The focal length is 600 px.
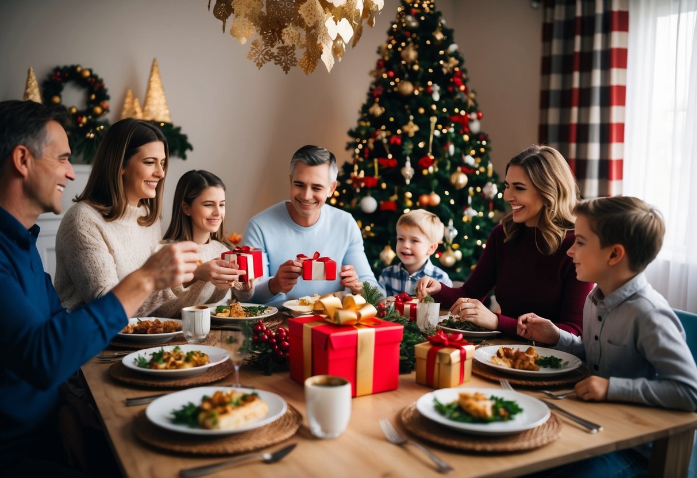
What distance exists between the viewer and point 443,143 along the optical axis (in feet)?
15.2

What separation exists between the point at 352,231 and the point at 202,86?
2.61m

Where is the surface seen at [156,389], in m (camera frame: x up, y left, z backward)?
(-0.39, 0.50, -1.56)

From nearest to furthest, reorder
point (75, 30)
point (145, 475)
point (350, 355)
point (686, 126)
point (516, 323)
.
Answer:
point (145, 475)
point (350, 355)
point (516, 323)
point (686, 126)
point (75, 30)

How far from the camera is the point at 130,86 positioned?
15.6 ft

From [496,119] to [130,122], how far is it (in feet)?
12.7

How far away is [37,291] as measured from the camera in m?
1.64

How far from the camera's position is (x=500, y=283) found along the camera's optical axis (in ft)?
8.14

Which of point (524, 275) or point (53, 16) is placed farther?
point (53, 16)

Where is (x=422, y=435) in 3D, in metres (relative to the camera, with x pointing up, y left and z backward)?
(-0.41, -0.16, -1.27)

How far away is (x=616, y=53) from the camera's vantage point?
13.9ft

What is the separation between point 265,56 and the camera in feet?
6.54

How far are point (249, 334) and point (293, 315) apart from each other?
80cm

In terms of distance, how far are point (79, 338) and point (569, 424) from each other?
1.11 meters

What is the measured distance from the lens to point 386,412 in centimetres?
144

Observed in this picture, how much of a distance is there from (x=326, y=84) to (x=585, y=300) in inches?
158

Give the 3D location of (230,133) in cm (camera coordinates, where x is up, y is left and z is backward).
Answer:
(92, 103, -527)

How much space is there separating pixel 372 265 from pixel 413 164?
831 millimetres

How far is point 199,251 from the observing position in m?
2.93

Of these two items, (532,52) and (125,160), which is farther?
(532,52)

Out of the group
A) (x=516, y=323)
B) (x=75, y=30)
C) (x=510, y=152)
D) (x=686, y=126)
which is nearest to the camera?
(x=516, y=323)

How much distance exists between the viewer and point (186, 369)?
1589 millimetres
